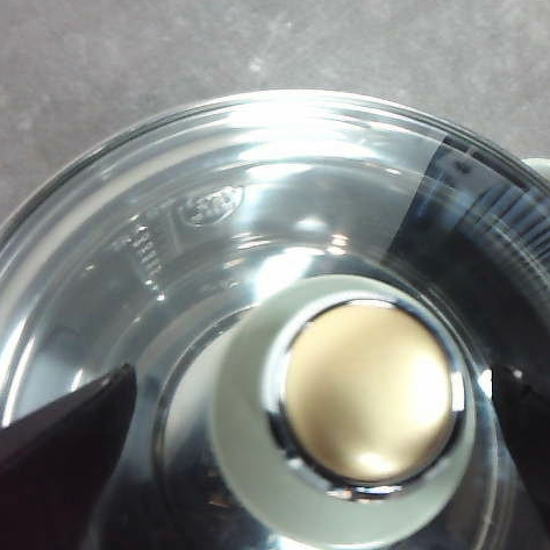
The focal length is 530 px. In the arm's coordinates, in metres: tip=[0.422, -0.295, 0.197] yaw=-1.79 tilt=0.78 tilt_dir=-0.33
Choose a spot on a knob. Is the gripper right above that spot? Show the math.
Knob: at (366, 393)
Where the gripper would land: (314, 378)
Error right in the picture: about 0.010 m
Error up in the picture: about -0.006 m
Picture right, in the arm's axes = (cos(yaw), sin(yaw)) = (cos(-1.79), sin(-1.79)) = (-0.217, -0.976)
Picture up, in the arm's axes = (-sin(yaw), cos(yaw)) = (0.976, -0.217)
Move = error right * picture right + error up * picture up = 0.010 * (-0.217, -0.976) + (-0.006) * (0.976, -0.217) = (-0.008, -0.008) m
Target = tip + move = (0.422, -0.295) + (-0.008, -0.008) = (0.414, -0.303) m
Length of the move = sqrt((-0.008)^2 + (-0.008)^2) = 0.011 m
Lined up (within 0.02 m)? 0.011 < 0.02, so yes
